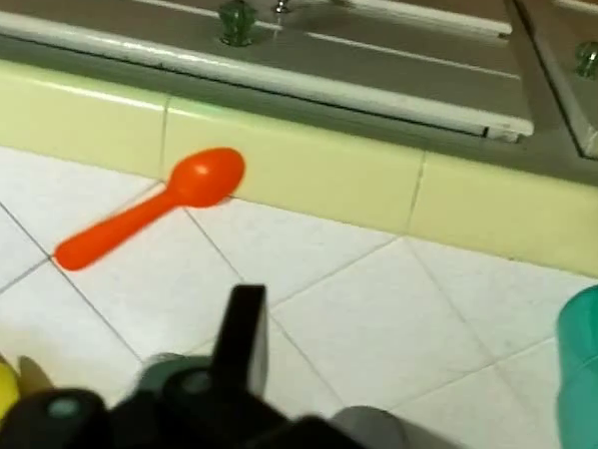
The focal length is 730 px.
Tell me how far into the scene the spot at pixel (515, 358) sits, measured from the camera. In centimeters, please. 46.6 centimeters.
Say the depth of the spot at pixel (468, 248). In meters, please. 0.435 meters.
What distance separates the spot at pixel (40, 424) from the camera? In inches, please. 4.1 inches.
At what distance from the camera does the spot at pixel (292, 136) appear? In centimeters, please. 42.5 centimeters.
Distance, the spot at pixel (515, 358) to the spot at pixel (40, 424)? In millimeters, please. 407 millimeters.
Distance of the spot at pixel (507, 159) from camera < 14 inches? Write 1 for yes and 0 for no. 0
